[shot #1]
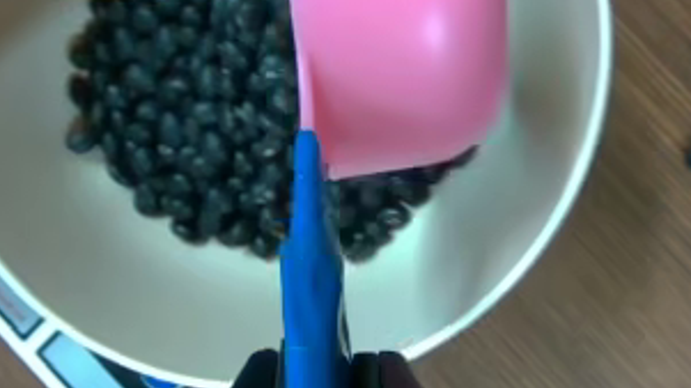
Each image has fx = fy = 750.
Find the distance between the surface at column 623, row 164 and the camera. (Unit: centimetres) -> 27.1
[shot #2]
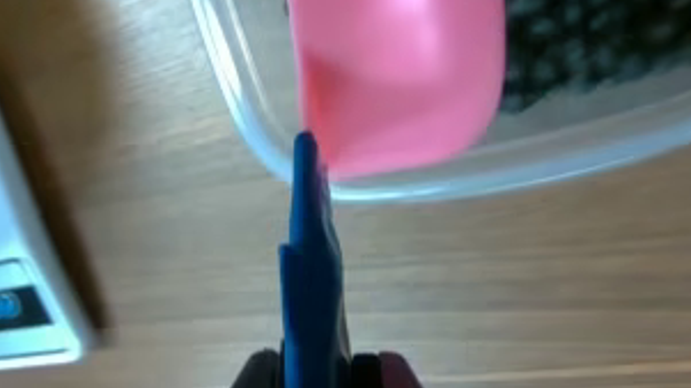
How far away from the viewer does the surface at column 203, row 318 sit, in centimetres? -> 36.2
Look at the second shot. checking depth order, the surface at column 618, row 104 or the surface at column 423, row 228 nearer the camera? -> surface at column 618, row 104
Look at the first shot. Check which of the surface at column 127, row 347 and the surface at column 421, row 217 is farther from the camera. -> surface at column 421, row 217
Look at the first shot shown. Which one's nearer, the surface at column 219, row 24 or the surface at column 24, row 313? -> surface at column 219, row 24
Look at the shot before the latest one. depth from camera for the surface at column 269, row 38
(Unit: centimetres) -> 20.9
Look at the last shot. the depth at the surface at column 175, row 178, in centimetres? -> 33.9
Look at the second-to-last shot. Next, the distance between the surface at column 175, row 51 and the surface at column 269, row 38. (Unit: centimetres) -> 3.2
